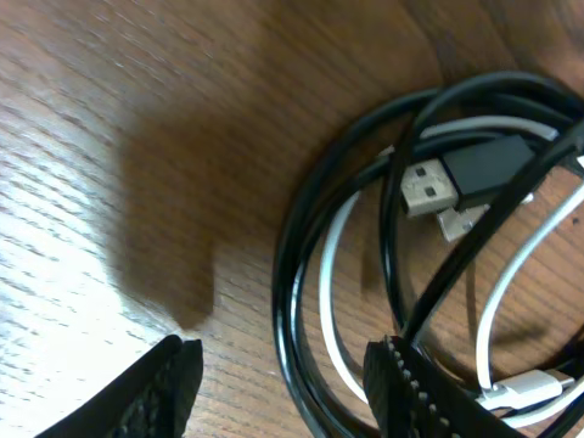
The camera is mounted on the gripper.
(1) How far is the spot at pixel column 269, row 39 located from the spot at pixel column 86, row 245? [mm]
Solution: 62 mm
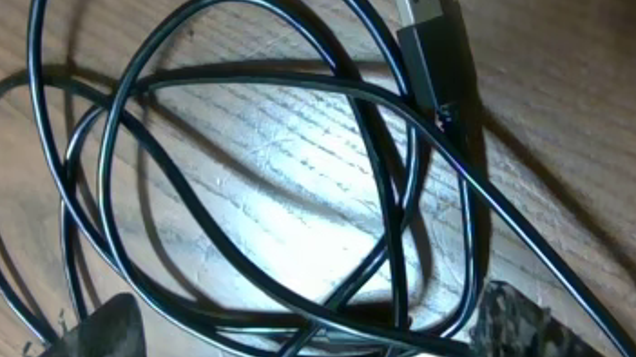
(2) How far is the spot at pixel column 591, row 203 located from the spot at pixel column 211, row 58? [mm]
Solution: 115 mm
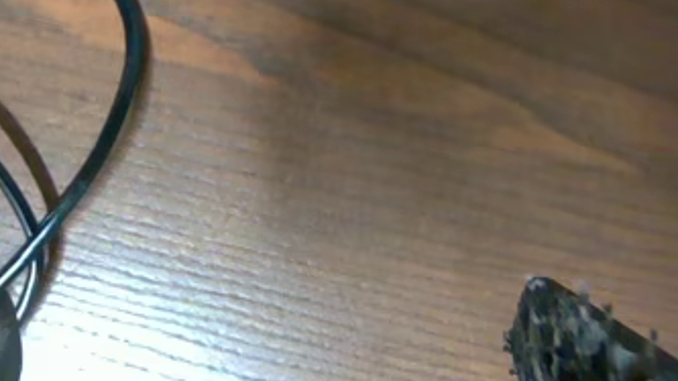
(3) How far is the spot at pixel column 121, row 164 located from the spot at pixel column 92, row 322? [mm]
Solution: 47 mm
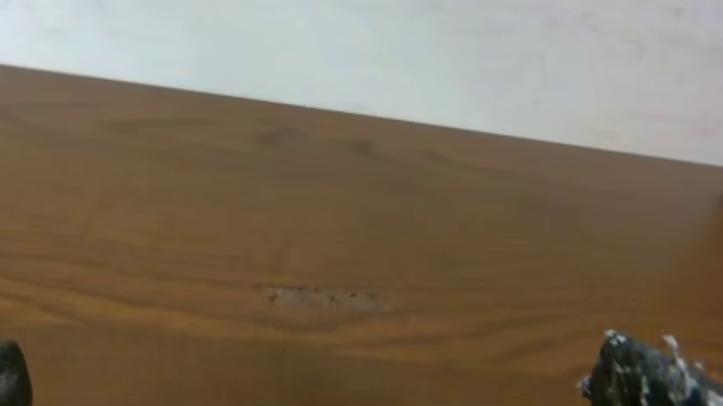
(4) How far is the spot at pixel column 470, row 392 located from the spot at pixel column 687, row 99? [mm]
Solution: 459 mm
